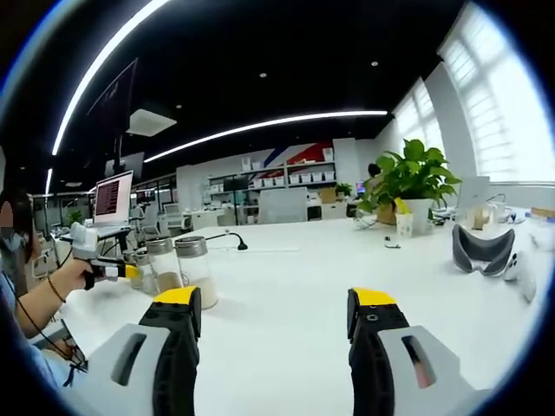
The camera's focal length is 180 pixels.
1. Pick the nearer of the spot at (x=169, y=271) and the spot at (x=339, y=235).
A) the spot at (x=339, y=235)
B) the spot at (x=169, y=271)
B
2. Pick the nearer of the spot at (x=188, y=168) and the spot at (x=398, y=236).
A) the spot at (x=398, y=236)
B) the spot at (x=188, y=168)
A
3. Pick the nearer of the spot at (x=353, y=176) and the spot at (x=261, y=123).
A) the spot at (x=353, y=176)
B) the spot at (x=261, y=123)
B
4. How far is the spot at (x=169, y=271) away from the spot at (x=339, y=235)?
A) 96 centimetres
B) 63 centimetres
B
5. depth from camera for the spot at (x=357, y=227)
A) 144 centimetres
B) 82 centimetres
B
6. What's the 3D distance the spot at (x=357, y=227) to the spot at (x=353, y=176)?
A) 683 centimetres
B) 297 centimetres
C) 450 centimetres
C
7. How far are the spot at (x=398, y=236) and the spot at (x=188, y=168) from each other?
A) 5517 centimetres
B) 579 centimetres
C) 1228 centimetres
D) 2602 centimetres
B
